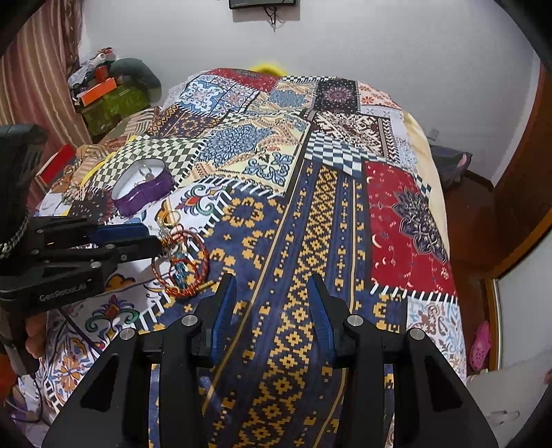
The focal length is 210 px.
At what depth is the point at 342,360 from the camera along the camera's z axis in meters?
0.063

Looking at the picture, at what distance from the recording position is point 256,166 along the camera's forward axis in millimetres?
250

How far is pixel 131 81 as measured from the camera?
106.6 cm

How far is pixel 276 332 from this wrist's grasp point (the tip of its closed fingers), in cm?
3.4

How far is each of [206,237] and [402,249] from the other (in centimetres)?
19.0

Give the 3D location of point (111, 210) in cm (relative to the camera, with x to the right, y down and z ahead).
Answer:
(-25.9, -3.0, 28.1)

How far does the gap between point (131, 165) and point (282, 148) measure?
9.98 inches

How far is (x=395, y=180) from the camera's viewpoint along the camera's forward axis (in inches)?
9.97

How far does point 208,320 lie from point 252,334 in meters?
0.060

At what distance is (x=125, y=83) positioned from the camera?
102.9 centimetres

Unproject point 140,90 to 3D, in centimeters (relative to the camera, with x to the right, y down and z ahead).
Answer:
(-104.1, -111.3, 122.4)

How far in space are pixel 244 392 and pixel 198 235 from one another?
139mm

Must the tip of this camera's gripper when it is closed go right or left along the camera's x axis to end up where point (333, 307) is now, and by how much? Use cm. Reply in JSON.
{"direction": "right", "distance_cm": 2.8}

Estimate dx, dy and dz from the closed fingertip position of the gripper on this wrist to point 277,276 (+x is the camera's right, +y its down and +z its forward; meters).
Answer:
(0.005, 0.002, 0.037)

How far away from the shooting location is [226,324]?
0.086 m

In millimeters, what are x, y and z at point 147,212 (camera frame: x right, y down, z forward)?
(-136, -17, 211)

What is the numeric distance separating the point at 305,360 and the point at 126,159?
1.462 ft

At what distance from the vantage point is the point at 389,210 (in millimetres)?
216

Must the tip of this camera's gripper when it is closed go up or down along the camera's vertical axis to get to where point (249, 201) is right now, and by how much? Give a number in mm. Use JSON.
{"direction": "up", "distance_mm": 64}

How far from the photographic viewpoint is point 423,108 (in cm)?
98.9

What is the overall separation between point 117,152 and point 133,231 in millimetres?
343

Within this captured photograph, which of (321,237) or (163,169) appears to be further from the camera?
(163,169)

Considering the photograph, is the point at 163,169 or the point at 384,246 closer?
the point at 384,246

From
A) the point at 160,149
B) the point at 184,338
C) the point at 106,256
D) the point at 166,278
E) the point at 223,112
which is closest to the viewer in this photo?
the point at 184,338

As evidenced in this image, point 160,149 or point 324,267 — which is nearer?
point 324,267

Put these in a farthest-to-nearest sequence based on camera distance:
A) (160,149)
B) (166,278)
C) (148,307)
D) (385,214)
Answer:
(160,149) > (385,214) > (166,278) > (148,307)

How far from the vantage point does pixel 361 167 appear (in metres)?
0.274
